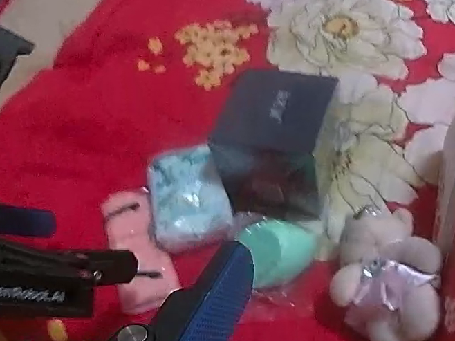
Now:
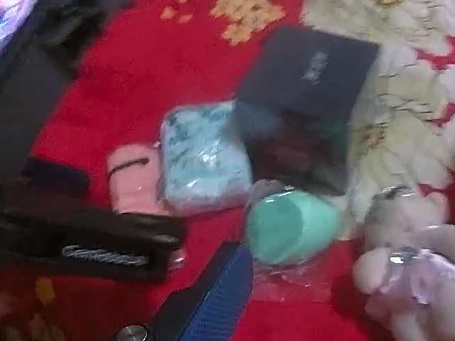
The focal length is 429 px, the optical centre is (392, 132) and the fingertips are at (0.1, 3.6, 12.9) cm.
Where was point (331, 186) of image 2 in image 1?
[307, 212]
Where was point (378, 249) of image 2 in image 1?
[351, 265]
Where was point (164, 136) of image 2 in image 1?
[151, 182]
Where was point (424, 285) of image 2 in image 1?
[391, 293]
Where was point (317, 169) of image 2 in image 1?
[291, 198]
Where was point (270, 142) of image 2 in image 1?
[246, 178]
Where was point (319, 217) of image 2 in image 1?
[296, 241]
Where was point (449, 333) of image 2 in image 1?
[417, 334]
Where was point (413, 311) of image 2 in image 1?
[385, 317]
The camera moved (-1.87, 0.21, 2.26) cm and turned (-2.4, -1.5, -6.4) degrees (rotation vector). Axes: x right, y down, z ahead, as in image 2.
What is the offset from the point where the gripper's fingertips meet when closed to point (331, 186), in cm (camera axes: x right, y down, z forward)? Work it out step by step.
In image 1: (307, 212)
Lens distortion: too large to triangulate
Depth ≈ 28.2 cm
Right of the camera = (x - centre x) × depth / focal length = (331 - 392) × 28.2 / 429 = -4.0 cm
Down from the camera = (y - centre y) × depth / focal length = (186 - 132) × 28.2 / 429 = 3.5 cm
Offset = (right, down, depth) - fingertips = (-4.0, 3.5, 28.2) - (0.1, 3.6, 12.9) = (-4.1, -0.1, 15.3) cm
Between the fingers? no
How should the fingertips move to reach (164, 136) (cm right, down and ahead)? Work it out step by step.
In image 1: (151, 182)
Lens distortion: too large to triangulate
Depth ≈ 26.6 cm
Right of the camera ≈ -15.7 cm
Down from the camera ≈ 0.3 cm
Offset = (right, down, depth) - fingertips = (-15.7, 0.3, 26.6) - (0.1, 3.6, 12.9) = (-15.8, -3.3, 13.7) cm
Between the fingers? no
